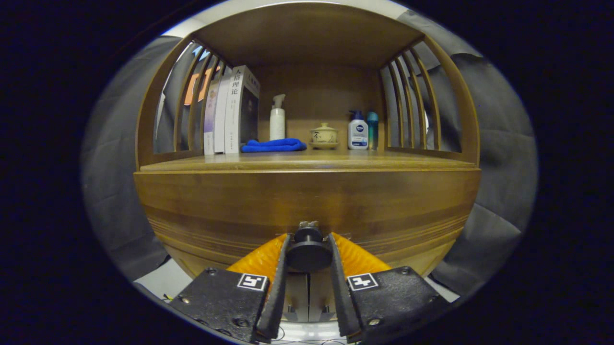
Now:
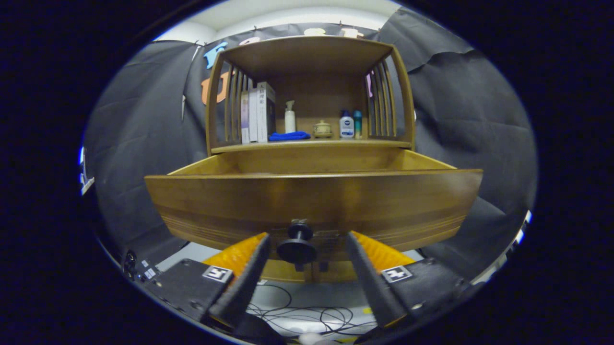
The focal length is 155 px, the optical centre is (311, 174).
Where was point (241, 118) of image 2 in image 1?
[204, 117]
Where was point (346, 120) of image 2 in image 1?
[358, 125]
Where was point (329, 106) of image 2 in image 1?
[334, 105]
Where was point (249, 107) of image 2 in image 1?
[217, 100]
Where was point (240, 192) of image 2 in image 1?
moved
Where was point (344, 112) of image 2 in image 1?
[355, 113]
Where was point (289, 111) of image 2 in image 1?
[276, 109]
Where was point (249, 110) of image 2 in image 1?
[216, 106]
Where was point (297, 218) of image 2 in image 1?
moved
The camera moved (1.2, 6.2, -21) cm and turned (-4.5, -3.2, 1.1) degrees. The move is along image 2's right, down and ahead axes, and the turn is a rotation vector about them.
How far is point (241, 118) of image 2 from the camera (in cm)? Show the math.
Match in image 1: (204, 117)
Lens distortion: too large to triangulate
Depth by eye: about 50.7 cm
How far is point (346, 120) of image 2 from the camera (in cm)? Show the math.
Match in image 1: (358, 125)
Lens distortion: too large to triangulate
Depth by eye: about 60.9 cm
